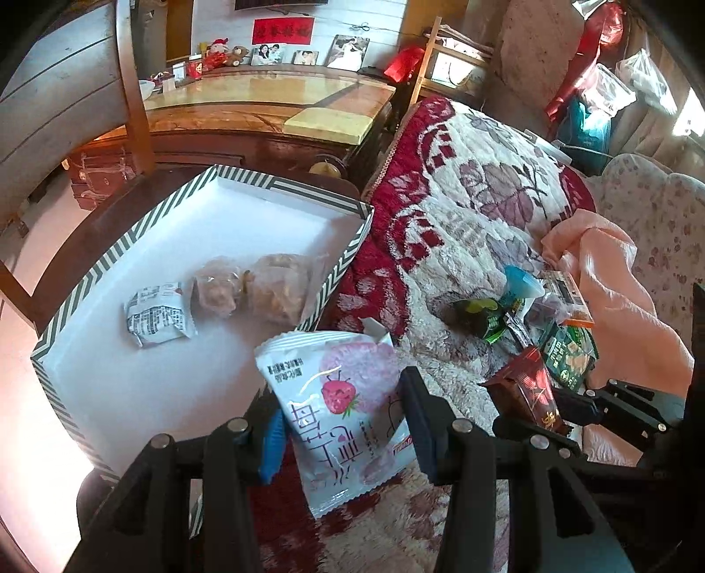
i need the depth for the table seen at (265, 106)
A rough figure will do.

0.51 m

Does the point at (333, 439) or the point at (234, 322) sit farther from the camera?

The point at (234, 322)

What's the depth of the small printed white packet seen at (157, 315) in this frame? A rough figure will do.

0.18 m

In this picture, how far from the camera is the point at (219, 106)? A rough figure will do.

0.52 m

